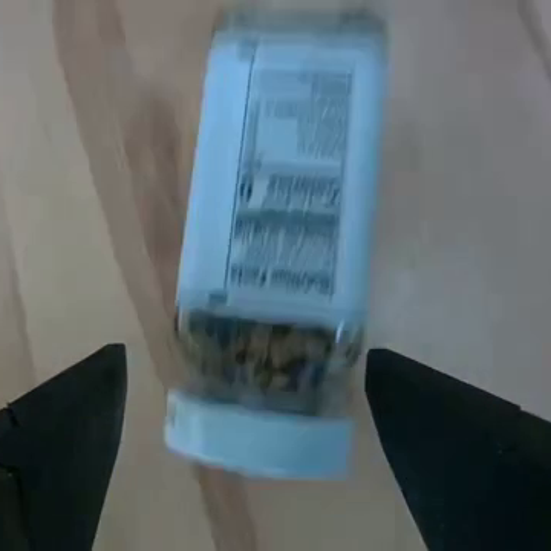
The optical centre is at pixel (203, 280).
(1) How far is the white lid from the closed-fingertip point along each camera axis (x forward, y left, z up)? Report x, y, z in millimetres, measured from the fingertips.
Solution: (-9, -4, -14)
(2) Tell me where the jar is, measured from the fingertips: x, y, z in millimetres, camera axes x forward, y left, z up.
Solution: (-1, -8, 43)
